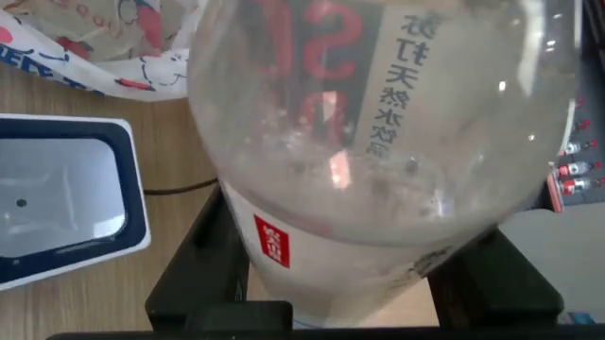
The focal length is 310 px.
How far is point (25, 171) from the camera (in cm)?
16.1
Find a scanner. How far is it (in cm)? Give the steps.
Position in the image: (61, 212)
Opposite edges: (75, 117), (75, 268)
Span in the image = 268 − 117 = 151 px
Physical span ≈ 8.8 cm
Depth = focal length × physical span ÷ span in the image = 310 × 8.8 ÷ 151 = 18.1 cm
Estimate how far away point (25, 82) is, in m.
0.214
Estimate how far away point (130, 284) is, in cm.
25.0
